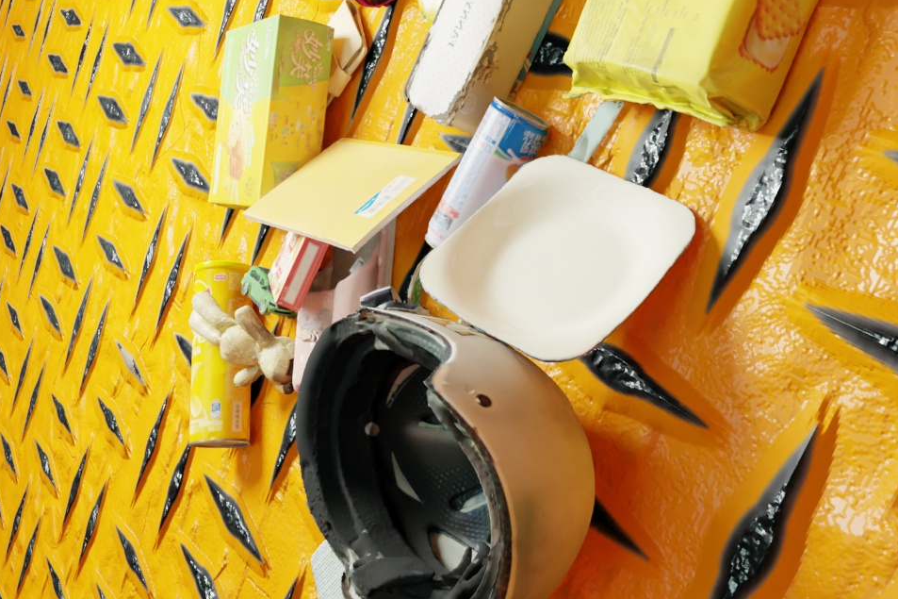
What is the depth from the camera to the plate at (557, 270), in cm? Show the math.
Edge pixels: (486, 333), (636, 183)
Real size across the view ~ 15.4 cm
Size in pixels = sqrt((636 - 486)**2 + (333 - 183)**2) = 212 px
Focal length ~ 860 px
Distance from the camera = focal length * real size / size in pixels = 860 * 15.4 / 212 = 62.5 cm
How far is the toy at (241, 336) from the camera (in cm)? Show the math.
Edge pixels: (191, 312), (292, 391)
Real size across the view ~ 14.0 cm
Size in pixels = sqrt((292 - 191)**2 + (391 - 312)**2) = 128 px
Distance from the camera = focal length * real size / size in pixels = 860 * 14.0 / 128 = 94.1 cm
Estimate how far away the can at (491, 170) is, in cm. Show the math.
Edge pixels: (509, 102), (434, 247)
Real size across the view ~ 13.7 cm
Size in pixels = sqrt((509 - 434)**2 + (247 - 102)**2) = 163 px
Distance from the camera = focal length * real size / size in pixels = 860 * 13.7 / 163 = 72.3 cm
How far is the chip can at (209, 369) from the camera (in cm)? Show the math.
Edge pixels: (219, 260), (219, 447)
Real size across the view ~ 21.9 cm
Size in pixels = 447 - 260 = 187 px
Distance from the camera = focal length * real size / size in pixels = 860 * 21.9 / 187 = 100.7 cm
